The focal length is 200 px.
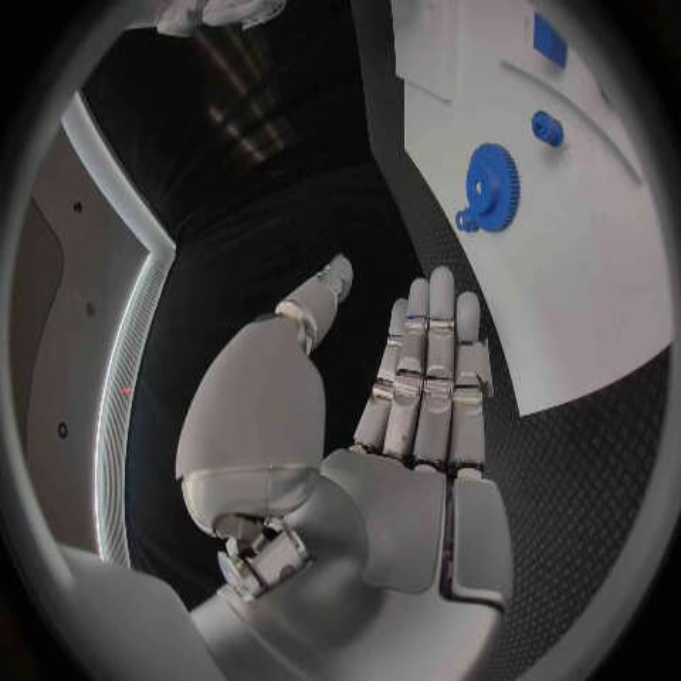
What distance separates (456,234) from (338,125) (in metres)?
1.273

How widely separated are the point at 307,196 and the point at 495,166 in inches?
50.44

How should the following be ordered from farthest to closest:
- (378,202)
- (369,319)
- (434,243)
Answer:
(378,202) → (369,319) → (434,243)

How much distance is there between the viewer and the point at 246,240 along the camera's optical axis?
3.641 feet

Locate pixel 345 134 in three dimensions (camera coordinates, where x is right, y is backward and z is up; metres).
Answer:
(0.012, -1.015, 1.109)

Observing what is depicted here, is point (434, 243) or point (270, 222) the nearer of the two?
point (434, 243)

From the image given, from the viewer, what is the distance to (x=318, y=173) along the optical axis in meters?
1.208

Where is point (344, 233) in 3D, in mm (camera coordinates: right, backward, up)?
(2, -986, 468)

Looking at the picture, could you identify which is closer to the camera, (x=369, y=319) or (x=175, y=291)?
(x=369, y=319)

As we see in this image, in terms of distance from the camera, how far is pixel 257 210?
1.191 metres

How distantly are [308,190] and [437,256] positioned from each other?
47.33 inches

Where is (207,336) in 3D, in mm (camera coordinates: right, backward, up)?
(-757, -936, 25)

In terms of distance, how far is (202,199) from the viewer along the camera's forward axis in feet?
3.626

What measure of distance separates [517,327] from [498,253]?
56mm

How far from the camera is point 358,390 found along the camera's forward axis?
28.94 inches

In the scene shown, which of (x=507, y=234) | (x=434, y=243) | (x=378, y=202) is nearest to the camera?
(x=507, y=234)

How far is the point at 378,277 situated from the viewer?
2.891ft

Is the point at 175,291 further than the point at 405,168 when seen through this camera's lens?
Yes

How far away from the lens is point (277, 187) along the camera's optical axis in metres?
1.226

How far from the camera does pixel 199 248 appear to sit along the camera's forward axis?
120.7cm

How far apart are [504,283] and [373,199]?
110.7 cm

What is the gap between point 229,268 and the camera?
3.475 feet

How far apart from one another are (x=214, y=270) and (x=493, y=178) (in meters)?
1.403
